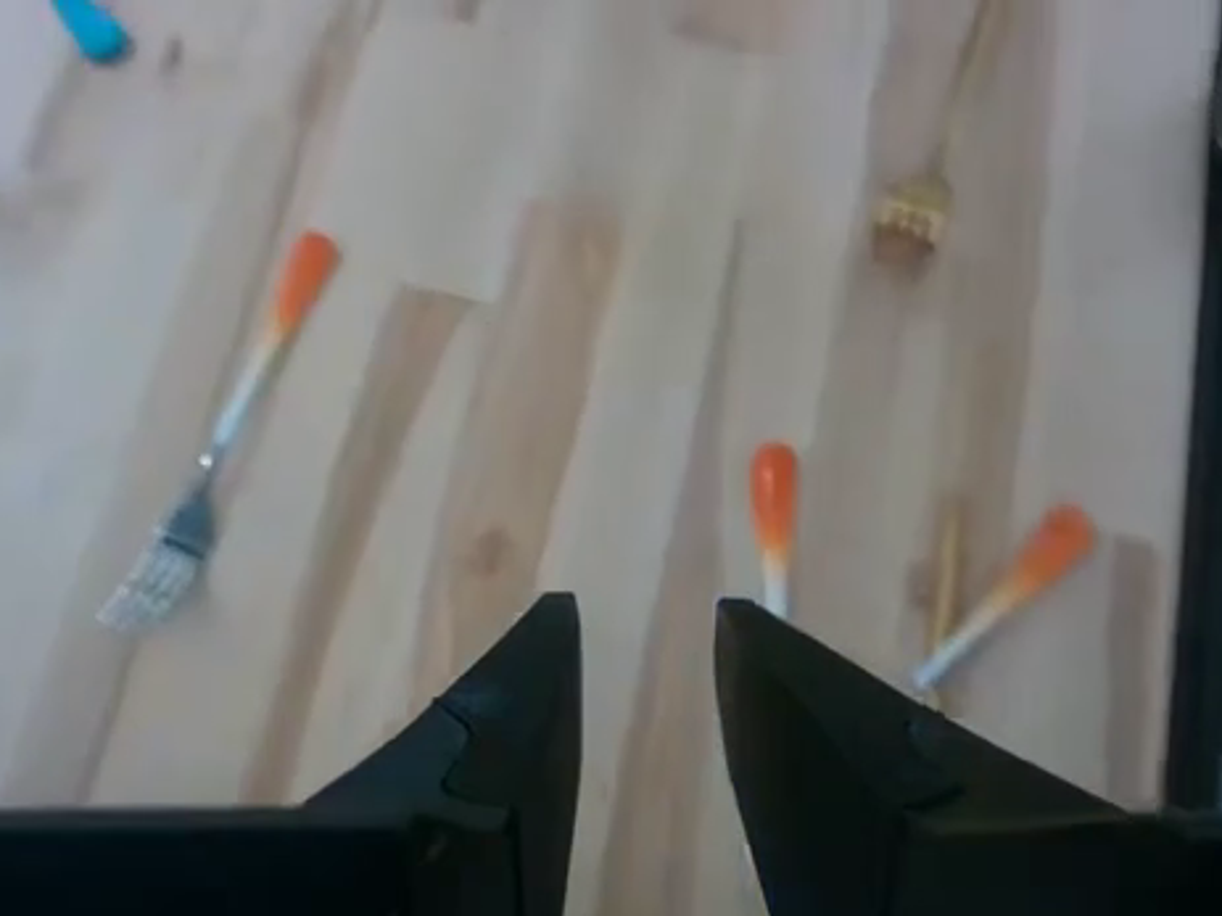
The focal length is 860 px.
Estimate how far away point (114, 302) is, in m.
0.352
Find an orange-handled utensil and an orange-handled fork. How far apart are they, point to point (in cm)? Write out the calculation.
Orange-handled utensil: at (1059, 542), depth ~ 31.9 cm
Orange-handled fork: at (162, 576), depth ~ 32.5 cm
Difference across the image ~ 34.0 cm
Depth difference = 32.5 - 31.9 = 0.6 cm
Total distance = sqrt(difference across the image**2 + depth difference**2) = sqrt(34.0**2 + 0.6**2) = 34.0 cm
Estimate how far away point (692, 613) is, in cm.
31.9
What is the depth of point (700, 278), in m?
0.348
